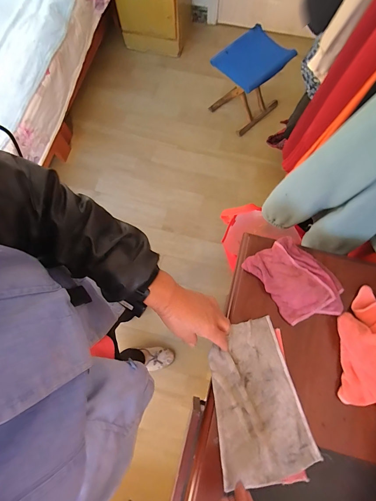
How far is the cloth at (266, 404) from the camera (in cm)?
45.4
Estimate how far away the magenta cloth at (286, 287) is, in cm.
49.4
